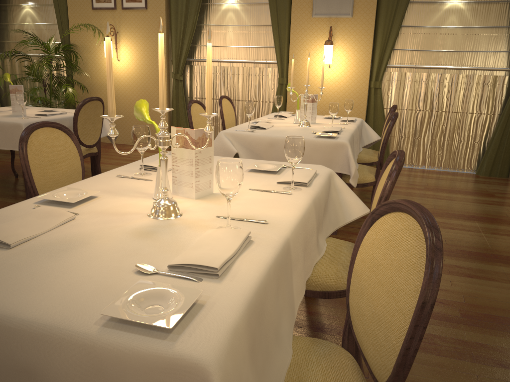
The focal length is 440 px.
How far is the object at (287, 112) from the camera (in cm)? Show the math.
Opposite edges: (278, 112), (294, 113)
Physical size: about 18.3 cm
Size in the image = sqrt((294 - 278)^2 + (113 - 112)^2) = 16 px
Depth = focal length * physical size / size in the image = 440 * 18.3 / 16 = 503.2 cm
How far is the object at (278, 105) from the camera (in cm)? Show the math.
Opposite edges: (278, 95), (278, 119)
Physical size: about 24.4 cm
Size in the image = 119 - 95 = 24 px
Depth = focal length * physical size / size in the image = 440 * 24.4 / 24 = 447.3 cm
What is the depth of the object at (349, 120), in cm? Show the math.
Opposite edges: (340, 119), (356, 119)
Physical size: about 16.2 cm
Size in the image = 356 - 340 = 16 px
Depth = focal length * physical size / size in the image = 440 * 16.2 / 16 = 445.5 cm
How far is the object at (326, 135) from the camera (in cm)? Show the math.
Opposite edges: (315, 134), (337, 135)
Physical size: about 16.8 cm
Size in the image = sqrt((337 - 315)^2 + (135 - 134)^2) = 22 px
Depth = focal length * physical size / size in the image = 440 * 16.8 / 22 = 336.0 cm
